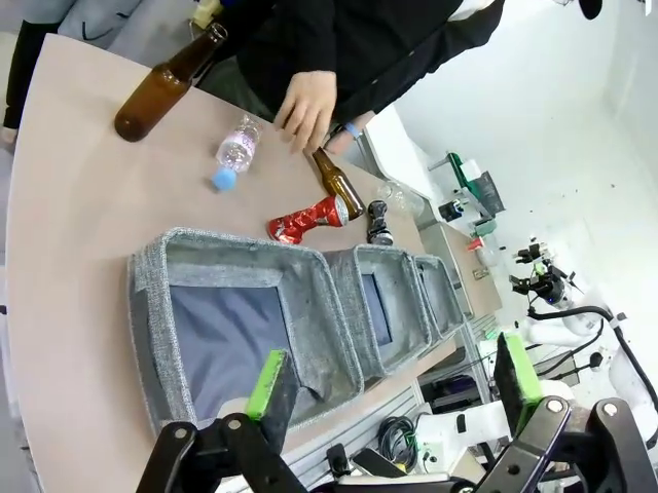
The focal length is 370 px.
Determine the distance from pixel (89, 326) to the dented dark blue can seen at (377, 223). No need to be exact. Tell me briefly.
72 cm or so.
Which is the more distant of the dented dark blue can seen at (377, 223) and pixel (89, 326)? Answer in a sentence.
The dented dark blue can seen at (377, 223) is further away.
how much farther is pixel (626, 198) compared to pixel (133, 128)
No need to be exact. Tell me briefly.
208 cm behind.
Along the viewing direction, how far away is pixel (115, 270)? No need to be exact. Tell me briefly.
Maybe 36 cm.
